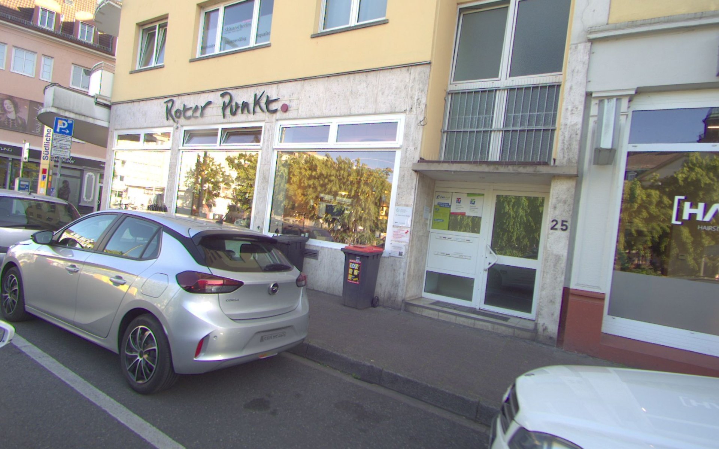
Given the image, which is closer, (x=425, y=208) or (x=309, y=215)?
(x=425, y=208)

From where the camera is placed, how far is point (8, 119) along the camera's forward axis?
23366 mm

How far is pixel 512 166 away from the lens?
565 centimetres

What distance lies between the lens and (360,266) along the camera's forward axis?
6282mm

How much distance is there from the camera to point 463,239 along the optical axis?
702cm

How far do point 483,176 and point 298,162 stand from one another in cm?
957

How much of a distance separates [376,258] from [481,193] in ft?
7.47

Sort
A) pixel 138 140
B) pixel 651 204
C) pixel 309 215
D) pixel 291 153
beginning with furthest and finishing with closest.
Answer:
pixel 309 215
pixel 138 140
pixel 651 204
pixel 291 153

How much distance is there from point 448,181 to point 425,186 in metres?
0.60

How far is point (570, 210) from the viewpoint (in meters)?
5.38

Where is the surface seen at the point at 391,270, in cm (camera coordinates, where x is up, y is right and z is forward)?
(-63, 55, 679)

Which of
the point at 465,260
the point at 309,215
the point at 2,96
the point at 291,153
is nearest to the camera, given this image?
the point at 465,260

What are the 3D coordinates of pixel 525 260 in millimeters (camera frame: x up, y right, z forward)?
(-430, 2873, 6460)

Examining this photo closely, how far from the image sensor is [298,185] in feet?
47.8

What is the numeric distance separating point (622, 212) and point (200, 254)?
18.0 feet

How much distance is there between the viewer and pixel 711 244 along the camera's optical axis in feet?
27.7

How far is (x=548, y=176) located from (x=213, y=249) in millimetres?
4872

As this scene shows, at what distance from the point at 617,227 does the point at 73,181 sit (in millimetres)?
31652

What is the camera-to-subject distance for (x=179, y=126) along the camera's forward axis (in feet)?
33.8

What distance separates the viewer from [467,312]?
6.28 metres

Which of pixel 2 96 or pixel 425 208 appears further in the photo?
pixel 2 96

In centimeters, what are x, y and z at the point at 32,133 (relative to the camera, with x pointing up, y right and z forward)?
(636, -2145, 2415)
